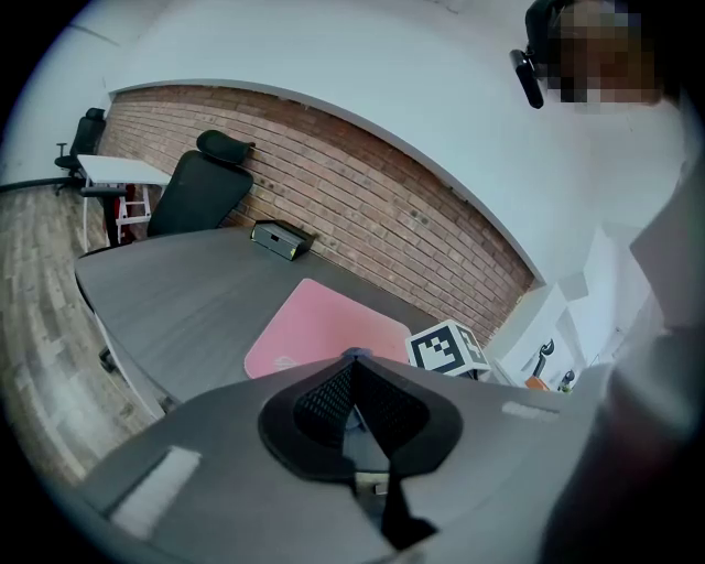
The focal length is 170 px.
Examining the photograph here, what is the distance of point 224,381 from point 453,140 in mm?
1078

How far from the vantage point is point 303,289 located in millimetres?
491

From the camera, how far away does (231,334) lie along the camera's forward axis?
234mm

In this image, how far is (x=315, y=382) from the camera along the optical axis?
0.232 ft

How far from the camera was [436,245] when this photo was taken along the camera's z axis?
0.867m

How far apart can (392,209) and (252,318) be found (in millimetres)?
783

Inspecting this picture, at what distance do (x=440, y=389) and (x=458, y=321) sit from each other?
120.8 centimetres

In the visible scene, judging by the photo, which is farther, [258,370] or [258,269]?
[258,269]

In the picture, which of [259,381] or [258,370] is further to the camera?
[258,370]

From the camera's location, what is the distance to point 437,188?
30.35 inches

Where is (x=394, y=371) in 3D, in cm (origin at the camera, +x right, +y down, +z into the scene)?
(2.2, 5.2, 8.3)

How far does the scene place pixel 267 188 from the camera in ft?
2.515

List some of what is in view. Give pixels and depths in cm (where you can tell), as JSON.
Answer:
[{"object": "brick wall", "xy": [386, 186], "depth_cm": 77.4}, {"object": "black office chair", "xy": [198, 186]}, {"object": "small dark box", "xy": [280, 238], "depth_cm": 59.7}]

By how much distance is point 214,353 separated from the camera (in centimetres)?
18.9

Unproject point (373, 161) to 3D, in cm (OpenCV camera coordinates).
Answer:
(9.6, -58.7, 73.4)

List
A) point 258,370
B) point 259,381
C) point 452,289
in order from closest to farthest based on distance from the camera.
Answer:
point 259,381 → point 258,370 → point 452,289

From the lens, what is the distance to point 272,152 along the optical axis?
0.708 meters

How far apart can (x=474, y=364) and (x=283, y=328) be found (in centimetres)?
32.0
